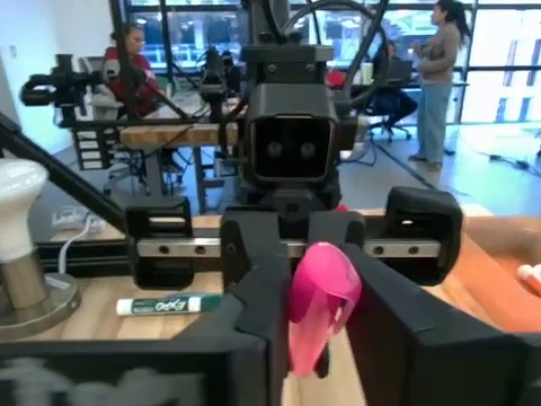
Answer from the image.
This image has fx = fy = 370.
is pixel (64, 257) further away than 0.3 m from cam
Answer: Yes
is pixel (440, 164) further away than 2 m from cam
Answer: Yes
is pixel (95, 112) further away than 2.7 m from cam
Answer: No
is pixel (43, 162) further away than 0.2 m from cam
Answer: Yes
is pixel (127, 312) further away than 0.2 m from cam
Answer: Yes
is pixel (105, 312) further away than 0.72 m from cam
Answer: No
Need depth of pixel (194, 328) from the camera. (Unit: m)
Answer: 0.06
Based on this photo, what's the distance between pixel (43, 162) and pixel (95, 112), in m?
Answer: 1.33
